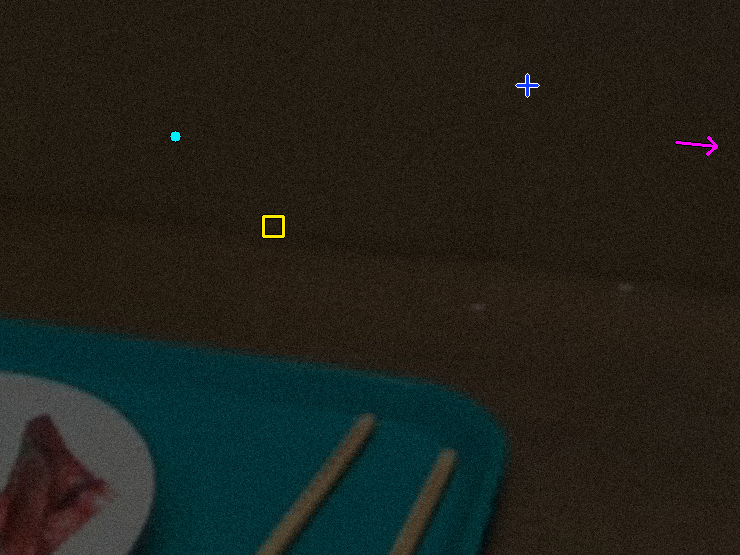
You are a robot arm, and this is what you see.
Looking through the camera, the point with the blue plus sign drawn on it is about 60 centimeters away.
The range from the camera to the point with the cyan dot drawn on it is 67 centimeters.
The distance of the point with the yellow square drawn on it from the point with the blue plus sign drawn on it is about 17 centimeters.
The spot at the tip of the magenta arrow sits 59 centimeters from the camera.
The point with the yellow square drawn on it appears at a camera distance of 68 centimeters.
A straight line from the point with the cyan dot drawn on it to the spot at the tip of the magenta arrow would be 29 centimeters long.
